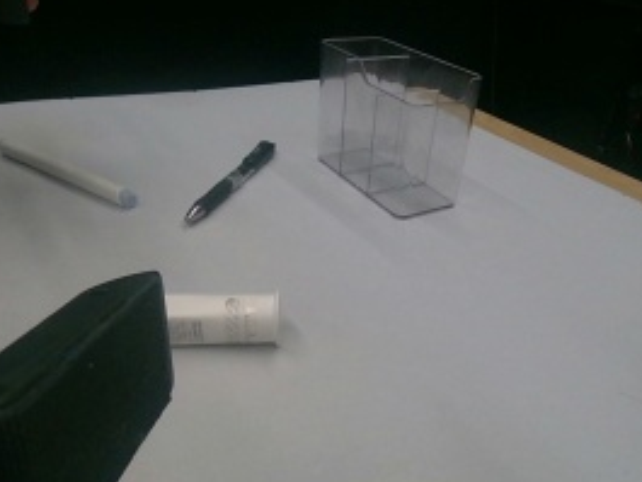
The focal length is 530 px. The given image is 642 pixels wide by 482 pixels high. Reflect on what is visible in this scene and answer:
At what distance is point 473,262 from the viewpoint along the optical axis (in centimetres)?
34.3

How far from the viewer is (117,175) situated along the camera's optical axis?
42.0 centimetres

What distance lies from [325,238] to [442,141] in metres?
0.108

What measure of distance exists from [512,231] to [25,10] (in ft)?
1.065

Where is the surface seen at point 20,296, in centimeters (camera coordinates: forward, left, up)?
(28.9, 15.9, -3.0)

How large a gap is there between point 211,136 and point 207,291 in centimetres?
23.9

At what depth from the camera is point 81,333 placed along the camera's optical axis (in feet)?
0.235

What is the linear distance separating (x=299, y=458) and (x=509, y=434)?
9.3cm

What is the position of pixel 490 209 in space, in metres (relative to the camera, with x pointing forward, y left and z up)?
(0.412, -0.135, 0.025)

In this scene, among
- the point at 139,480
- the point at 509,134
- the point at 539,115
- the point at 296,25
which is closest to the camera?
the point at 139,480

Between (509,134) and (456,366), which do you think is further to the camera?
(509,134)

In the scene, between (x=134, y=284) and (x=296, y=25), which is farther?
(x=296, y=25)

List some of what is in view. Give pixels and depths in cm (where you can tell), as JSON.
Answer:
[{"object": "clear three-part organizer", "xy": [396, 124]}, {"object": "black pen", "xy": [231, 182], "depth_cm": 40.5}, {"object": "long white marker", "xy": [71, 178], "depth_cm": 39.6}, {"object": "short white tube", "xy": [221, 318], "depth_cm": 25.2}]

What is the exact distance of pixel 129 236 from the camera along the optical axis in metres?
0.347

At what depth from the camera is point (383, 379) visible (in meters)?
0.250

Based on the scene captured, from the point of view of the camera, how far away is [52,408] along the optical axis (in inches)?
2.47

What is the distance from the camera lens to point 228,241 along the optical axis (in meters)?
0.350

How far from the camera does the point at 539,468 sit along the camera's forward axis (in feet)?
0.685
